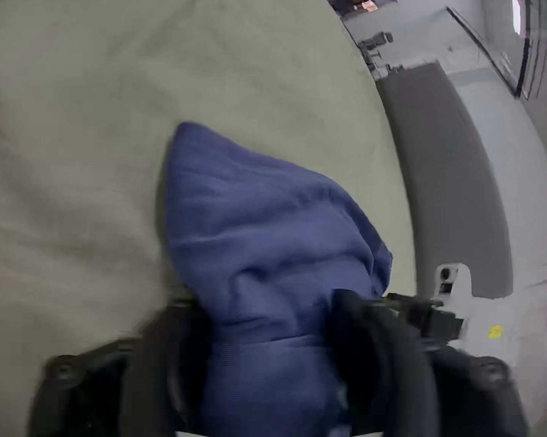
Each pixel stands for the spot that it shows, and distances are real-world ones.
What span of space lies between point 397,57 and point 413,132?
305.66 inches

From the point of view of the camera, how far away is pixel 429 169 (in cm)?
87.7

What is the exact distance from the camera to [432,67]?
2.970 ft

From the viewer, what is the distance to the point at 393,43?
489.5cm

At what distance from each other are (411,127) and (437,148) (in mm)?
198

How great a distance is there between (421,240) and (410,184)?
0.291 m

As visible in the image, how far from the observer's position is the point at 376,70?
4.386 metres

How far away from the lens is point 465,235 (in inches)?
28.20

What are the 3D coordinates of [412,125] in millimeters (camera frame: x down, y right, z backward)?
(-503, 781, -967)

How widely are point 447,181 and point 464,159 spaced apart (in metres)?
0.160

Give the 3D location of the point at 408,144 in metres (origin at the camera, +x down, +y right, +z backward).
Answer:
(-0.387, 0.730, -0.971)

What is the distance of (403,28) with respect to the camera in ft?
13.864

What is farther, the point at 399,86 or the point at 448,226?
the point at 399,86

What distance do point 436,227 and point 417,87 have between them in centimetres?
87.5

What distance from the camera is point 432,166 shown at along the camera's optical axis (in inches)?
34.25

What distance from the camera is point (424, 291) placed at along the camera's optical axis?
2.593 ft

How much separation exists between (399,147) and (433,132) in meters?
0.215

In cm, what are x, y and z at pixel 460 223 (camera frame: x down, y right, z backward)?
(4.4, 84.6, -74.0)

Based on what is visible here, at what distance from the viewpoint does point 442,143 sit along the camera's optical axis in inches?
33.12
